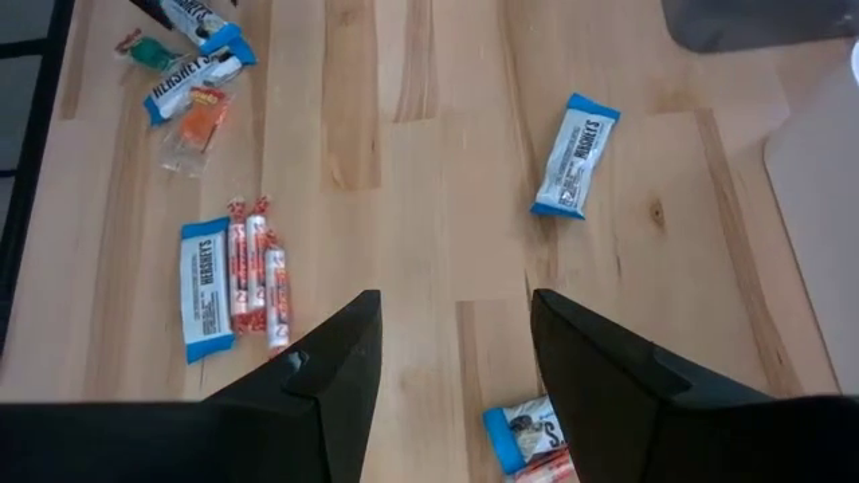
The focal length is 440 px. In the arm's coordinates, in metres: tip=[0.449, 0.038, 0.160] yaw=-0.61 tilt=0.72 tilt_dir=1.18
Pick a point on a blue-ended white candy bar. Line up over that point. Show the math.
Blue-ended white candy bar: at (592, 118)
Where the gripper would land: (494, 358)
Offset right in the image ≈ 0.069 m
Offset up in the image ≈ 0.146 m
Image right, in the arm's axes = (cos(yaw), sin(yaw)) = (cos(-0.61), sin(-0.61)) = (0.820, -0.573)
Image up, in the arm's axes = (-sin(yaw), cos(yaw)) = (0.573, 0.820)
Move = offset right × image right + offset up × image up = 0.069 × (0.820, -0.573) + 0.146 × (0.573, 0.820) = (0.140, 0.080) m
Target = tip + move = (0.449, 0.038) + (0.140, 0.080) = (0.589, 0.118) m
Distance to move = √(0.140² + 0.080²) = 0.161 m
Lined up to begin with (within 0.02 m)? 0.161 ≥ 0.02, so no
